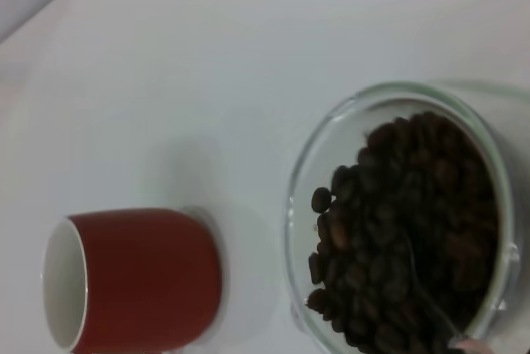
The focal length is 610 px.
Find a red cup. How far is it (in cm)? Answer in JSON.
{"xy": [133, 276], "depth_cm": 34.7}
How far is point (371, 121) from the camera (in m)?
0.199
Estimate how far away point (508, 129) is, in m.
0.237
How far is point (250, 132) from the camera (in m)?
0.369
